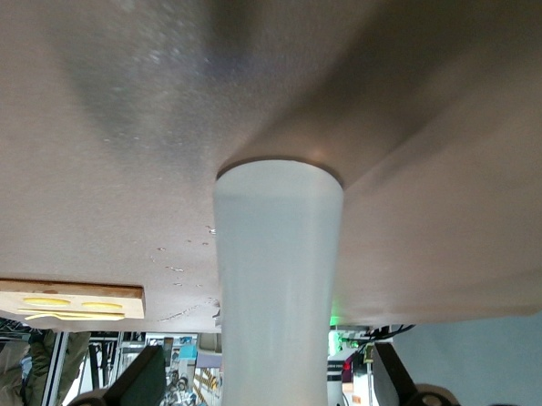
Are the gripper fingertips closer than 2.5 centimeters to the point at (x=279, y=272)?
No

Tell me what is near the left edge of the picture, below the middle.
It is a light wooden board or shallow tray with yellow pieces on it.

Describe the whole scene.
The view looks upside down, with a brownish tabletop filling the upper part of the picture and a whitish, translucent cylinder in the middle. A light wooden piece with yellow items is at the left, and dark gripper fingers show along the bottom. Behind them is a cluttered room with a person's legs partly visible at the left.

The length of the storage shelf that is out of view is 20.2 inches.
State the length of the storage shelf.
20.2 inches

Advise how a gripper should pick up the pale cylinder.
Close the fingers gently around opposite sides of the cylinder, using only enough force to keep it from slipping or being squashed.

